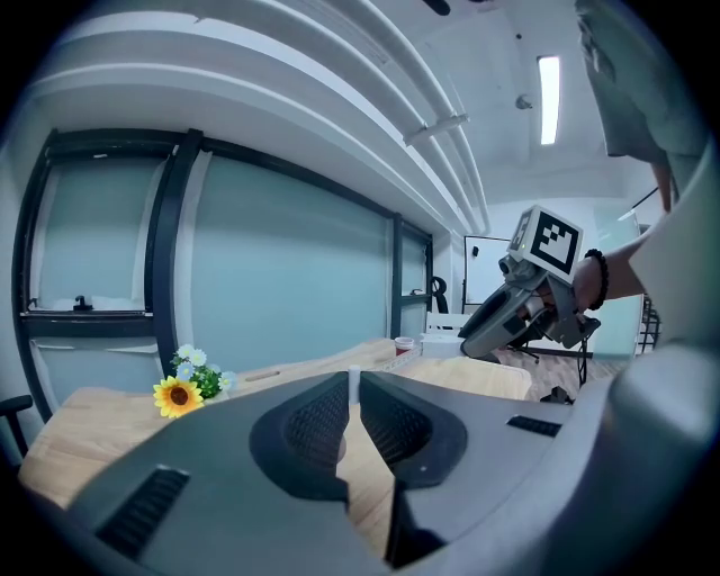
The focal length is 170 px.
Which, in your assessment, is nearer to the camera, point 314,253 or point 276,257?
point 276,257

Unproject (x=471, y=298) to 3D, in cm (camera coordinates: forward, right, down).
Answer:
(192.4, 148.2, 13.3)

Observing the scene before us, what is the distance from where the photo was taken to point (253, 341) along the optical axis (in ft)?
2.609

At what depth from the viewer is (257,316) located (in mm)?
812

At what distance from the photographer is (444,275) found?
212.2cm

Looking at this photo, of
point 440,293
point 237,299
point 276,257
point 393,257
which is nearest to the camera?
point 237,299

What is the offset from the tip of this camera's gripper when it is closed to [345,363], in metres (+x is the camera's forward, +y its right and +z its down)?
(0.526, -0.050, 0.247)

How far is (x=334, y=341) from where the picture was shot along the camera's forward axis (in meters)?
1.178

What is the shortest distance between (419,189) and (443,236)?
3.177 feet

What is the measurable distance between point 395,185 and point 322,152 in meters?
0.561

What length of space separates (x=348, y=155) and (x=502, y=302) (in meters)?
0.980

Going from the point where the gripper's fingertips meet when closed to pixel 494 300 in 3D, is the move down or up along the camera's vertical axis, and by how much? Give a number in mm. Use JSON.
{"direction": "up", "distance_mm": 36}

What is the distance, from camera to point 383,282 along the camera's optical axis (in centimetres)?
156.5

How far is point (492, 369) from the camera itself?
0.510 m

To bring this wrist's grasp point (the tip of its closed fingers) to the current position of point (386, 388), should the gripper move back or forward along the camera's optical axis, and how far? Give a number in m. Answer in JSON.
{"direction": "back", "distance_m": 0.030}

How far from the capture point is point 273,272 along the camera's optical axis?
0.870 m

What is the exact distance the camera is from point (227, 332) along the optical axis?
2.314 ft

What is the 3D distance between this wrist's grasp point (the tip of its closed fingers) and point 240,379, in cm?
57.5

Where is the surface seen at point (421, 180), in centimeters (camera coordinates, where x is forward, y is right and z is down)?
(127.6, 56.5, -94.3)

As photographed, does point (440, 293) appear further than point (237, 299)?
Yes

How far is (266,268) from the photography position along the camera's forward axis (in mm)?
839

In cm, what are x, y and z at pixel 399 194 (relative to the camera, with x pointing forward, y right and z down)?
(118.8, 33.6, -73.2)

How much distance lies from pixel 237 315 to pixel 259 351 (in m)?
0.230

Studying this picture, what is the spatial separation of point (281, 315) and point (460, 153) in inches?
61.92

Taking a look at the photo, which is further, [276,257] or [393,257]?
[393,257]

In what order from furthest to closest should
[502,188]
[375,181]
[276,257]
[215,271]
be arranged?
[502,188]
[375,181]
[276,257]
[215,271]

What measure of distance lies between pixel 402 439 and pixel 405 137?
1.268m
